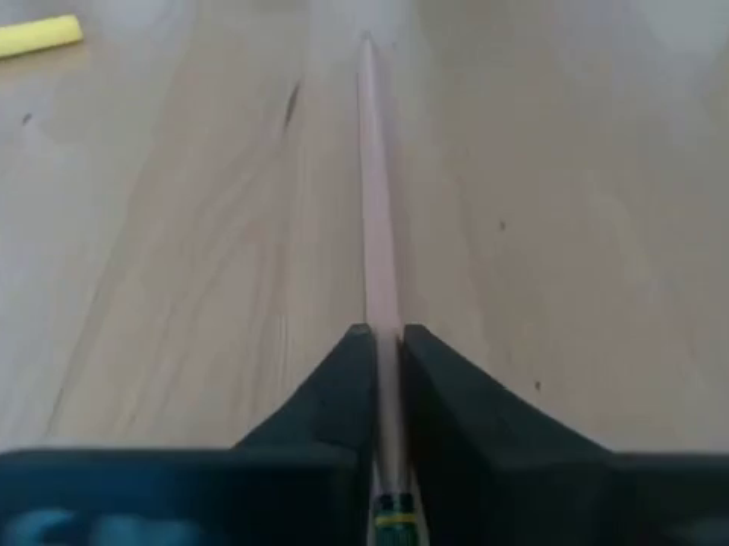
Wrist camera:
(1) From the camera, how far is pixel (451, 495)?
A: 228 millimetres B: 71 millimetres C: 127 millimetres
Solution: B
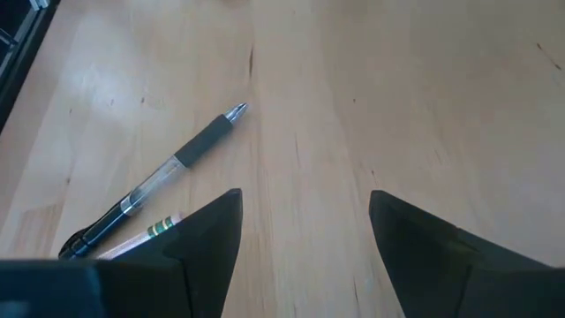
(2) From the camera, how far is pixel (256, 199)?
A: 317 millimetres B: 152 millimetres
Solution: B
